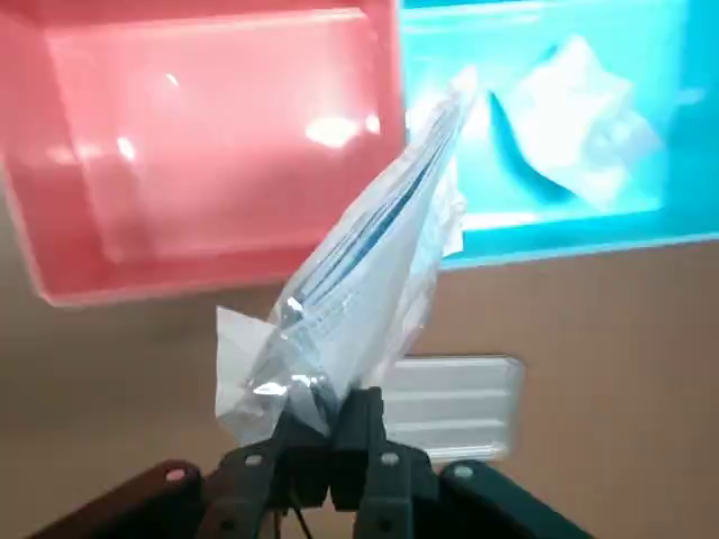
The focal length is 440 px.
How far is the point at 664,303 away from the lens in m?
0.55

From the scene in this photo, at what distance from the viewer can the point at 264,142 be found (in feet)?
1.42

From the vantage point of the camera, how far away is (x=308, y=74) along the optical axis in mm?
421

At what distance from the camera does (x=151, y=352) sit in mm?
500

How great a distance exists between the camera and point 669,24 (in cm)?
43.1

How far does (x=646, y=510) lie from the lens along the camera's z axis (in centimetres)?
65.1

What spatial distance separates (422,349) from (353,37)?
0.35 metres

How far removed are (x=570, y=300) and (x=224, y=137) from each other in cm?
44.2

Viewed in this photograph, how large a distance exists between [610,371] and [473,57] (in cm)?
43.1

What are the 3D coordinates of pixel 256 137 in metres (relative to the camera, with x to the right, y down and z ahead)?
(-0.106, -0.137, 0.433)

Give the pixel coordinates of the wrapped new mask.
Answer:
(371, 270)

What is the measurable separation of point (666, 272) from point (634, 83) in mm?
238

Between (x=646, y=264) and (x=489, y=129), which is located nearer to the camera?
(x=489, y=129)

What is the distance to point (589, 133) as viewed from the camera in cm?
45.9

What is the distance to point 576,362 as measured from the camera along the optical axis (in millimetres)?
562

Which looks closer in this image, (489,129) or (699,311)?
(489,129)

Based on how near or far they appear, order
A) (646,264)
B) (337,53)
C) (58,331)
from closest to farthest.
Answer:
1. (337,53)
2. (58,331)
3. (646,264)

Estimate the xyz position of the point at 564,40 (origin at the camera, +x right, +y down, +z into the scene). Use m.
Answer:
(0.202, -0.234, 0.431)
